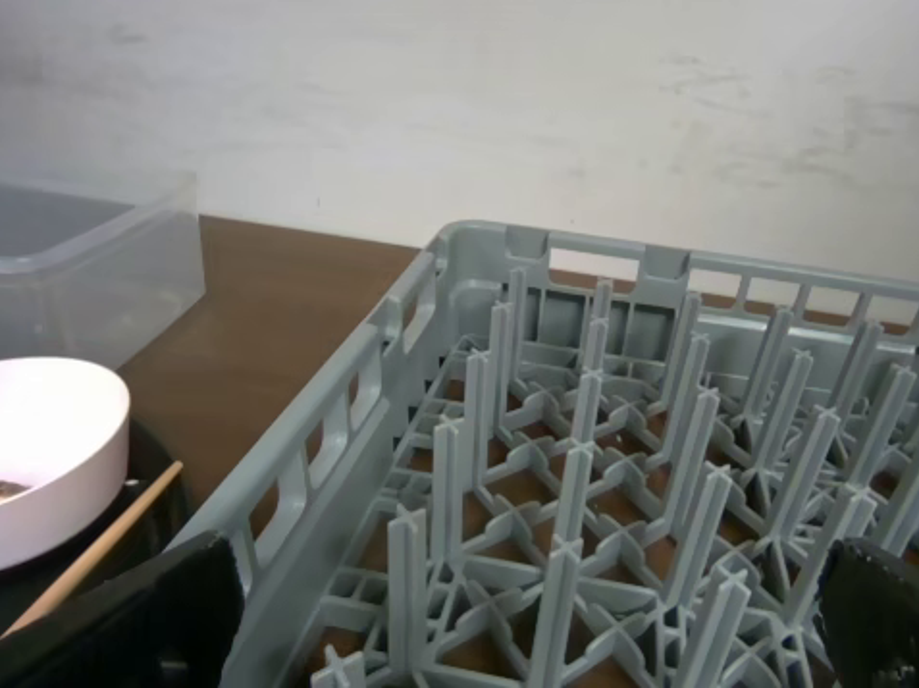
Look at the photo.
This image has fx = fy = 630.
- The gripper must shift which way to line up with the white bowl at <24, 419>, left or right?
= left
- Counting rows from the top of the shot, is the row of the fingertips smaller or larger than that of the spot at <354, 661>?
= smaller
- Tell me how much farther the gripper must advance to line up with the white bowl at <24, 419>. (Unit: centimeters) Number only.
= 20.2
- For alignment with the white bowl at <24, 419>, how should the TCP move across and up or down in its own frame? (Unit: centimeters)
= 26.5 left; 10.0 down
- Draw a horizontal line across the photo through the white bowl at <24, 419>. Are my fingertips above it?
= no
